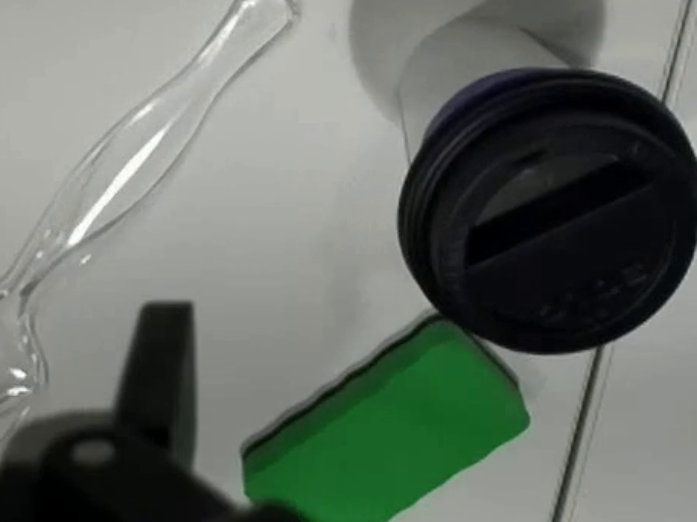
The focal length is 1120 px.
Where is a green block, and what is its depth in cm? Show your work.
Location: (388, 431)
Edge pixels: (340, 378), (424, 496)
Size in pixels = sqrt((424 - 340)**2 + (496 - 378)**2) = 145 px
Actual size ~ 5.8 cm
Depth = focal length * actual size / size in pixels = 1120 * 5.8 / 145 = 44.8 cm
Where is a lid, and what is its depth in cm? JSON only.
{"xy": [556, 227], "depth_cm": 27.7}
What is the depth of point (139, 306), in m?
0.405
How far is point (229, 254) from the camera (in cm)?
39.8
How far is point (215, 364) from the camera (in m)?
0.419
